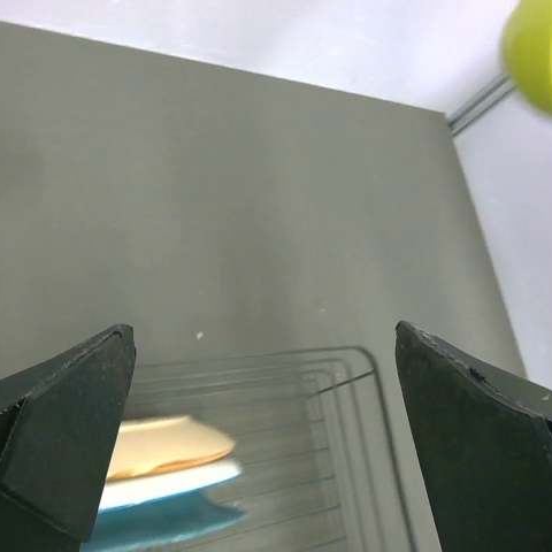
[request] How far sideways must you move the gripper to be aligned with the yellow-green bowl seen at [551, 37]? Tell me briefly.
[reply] Should be 171 mm right.
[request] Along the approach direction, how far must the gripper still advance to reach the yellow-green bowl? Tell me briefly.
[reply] About 200 mm.
